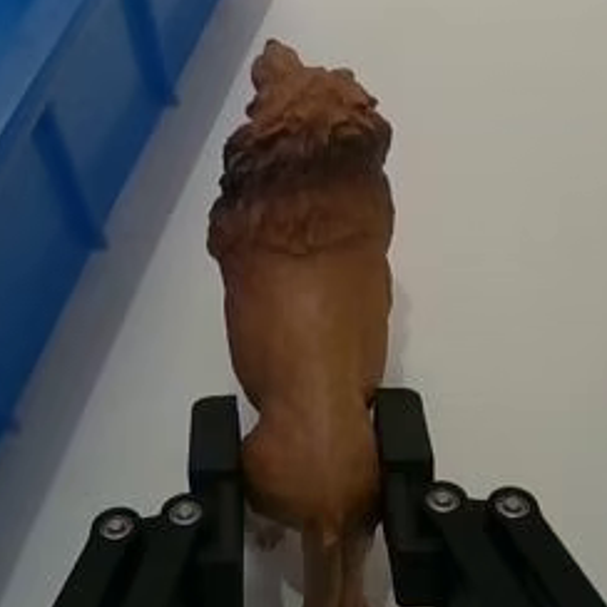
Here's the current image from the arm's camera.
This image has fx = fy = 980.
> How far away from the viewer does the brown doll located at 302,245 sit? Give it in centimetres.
16.9
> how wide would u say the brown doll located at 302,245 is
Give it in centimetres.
2.8
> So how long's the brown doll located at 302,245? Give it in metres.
0.079
